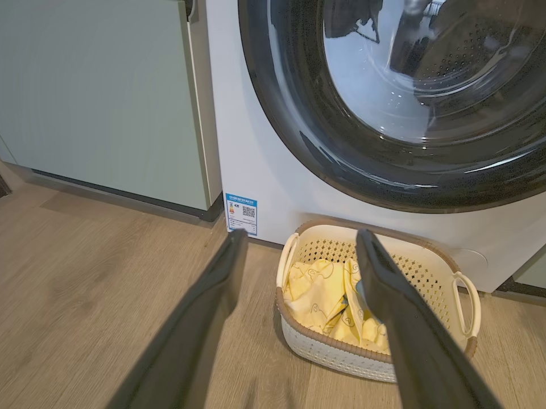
Quick one: depth of the point at (127, 254) (cm)? Leave out the unit. Answer: 66.0
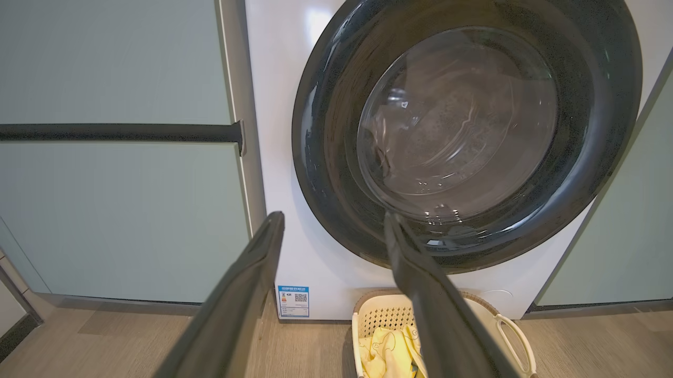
Quick one: depth of the point at (387, 91) (cm)? Leave out the unit. Answer: 36.4
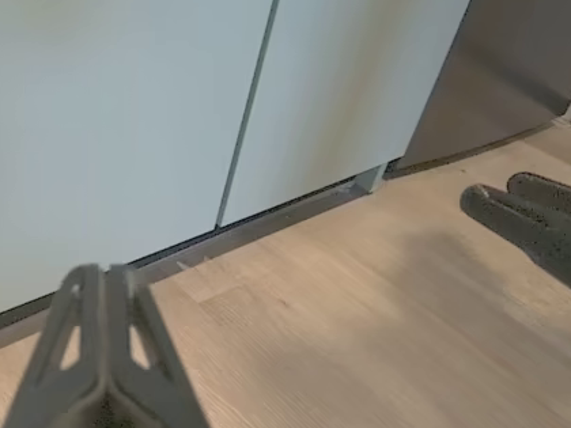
Quick one: depth of the point at (554, 318) (cm)? Leave out the unit. Answer: 107.6
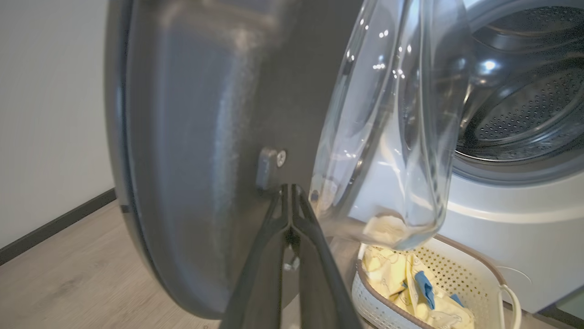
Quick one: depth of the point at (48, 214) (cm)? Leave out the unit. Answer: 62.5
